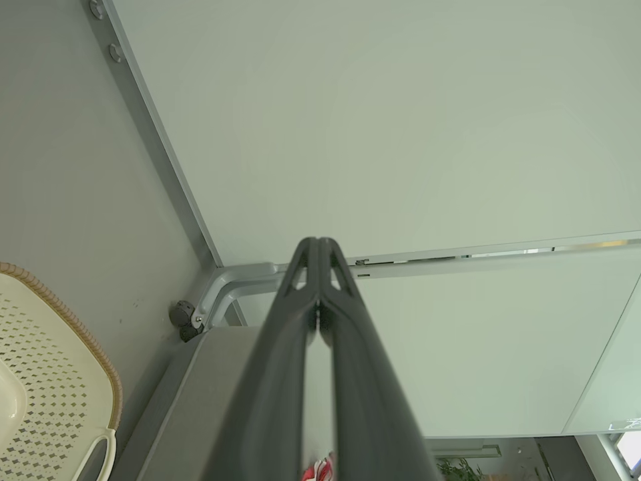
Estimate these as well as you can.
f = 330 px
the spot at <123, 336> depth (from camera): 0.655m.
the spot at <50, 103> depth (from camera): 0.528m.
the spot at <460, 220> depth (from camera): 0.819m.
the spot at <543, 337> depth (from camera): 1.039m.
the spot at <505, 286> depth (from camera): 0.931m.
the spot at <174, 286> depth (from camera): 0.841m.
